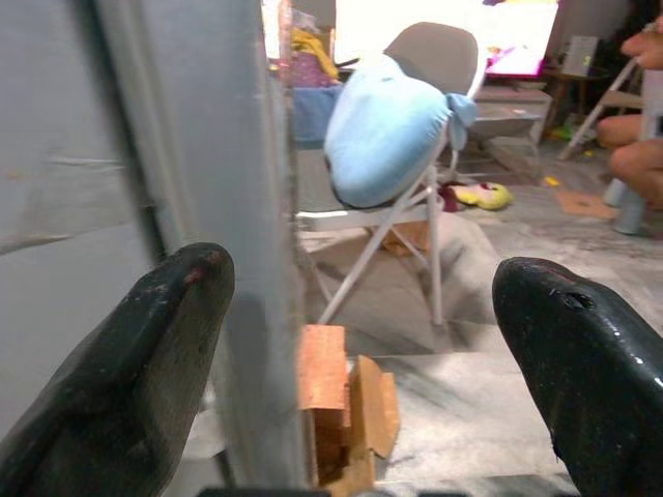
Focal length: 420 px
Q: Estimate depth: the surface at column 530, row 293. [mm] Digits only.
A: 84
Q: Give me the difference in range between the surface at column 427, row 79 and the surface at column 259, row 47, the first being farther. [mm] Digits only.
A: 824
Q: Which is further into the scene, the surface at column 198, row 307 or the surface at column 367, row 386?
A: surface at column 367, row 386
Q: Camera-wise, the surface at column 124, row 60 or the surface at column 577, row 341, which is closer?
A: surface at column 577, row 341
